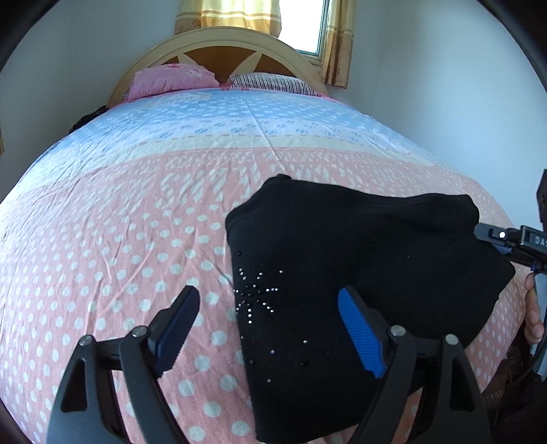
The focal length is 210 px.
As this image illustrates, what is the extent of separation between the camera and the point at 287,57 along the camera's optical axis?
128.1 cm

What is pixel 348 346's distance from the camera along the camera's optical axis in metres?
0.092

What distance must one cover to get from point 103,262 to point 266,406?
0.560 ft

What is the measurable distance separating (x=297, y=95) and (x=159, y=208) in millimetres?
1277

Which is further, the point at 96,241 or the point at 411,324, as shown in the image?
the point at 96,241

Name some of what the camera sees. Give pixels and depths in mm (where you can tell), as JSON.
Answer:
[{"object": "pink dotted bedspread", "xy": [119, 239], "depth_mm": 166}, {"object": "black pants", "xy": [359, 273], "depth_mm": 117}, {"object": "wooden headboard", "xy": [218, 51]}, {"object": "pink pillow", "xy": [170, 79], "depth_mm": 920}, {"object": "striped pillow", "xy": [269, 81], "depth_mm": 1186}]

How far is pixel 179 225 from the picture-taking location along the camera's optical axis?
0.618ft

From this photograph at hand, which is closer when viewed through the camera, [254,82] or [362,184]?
[362,184]

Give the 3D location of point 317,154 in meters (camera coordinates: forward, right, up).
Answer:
(0.345, 0.089, 0.138)

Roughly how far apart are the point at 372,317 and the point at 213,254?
13.0cm

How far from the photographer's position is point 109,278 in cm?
13.4

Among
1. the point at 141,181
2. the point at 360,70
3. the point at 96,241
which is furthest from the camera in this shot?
the point at 360,70

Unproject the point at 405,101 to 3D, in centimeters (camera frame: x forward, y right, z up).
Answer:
(133.8, 129.4, 122.8)

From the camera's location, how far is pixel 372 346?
6.2cm

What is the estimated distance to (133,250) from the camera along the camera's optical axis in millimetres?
159

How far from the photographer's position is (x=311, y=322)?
101mm

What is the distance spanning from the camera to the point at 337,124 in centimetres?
57.4

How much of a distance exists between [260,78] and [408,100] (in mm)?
1360
